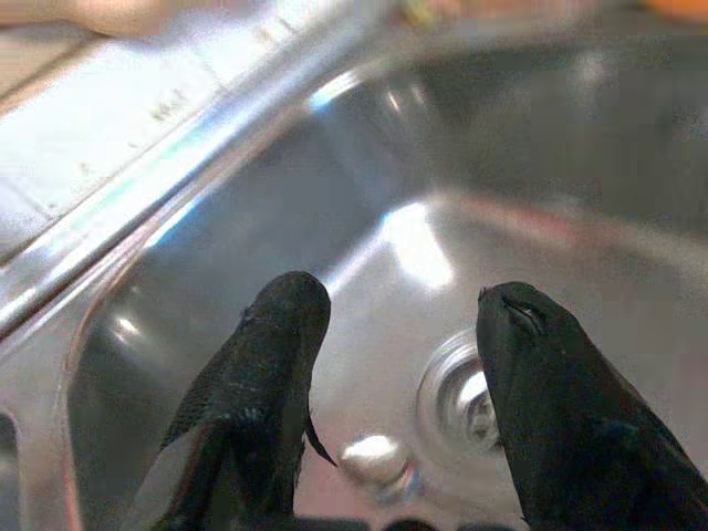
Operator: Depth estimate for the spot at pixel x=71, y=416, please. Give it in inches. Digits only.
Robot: 9.2
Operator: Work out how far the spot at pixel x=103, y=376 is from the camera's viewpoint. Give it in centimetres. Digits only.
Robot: 27.4
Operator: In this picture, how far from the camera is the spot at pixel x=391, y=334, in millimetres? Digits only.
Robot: 379
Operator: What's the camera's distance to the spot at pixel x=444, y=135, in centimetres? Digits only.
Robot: 38.4
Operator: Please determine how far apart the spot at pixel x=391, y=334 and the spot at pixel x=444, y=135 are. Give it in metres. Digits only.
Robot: 0.176
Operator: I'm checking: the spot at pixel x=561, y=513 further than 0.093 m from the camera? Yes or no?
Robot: No
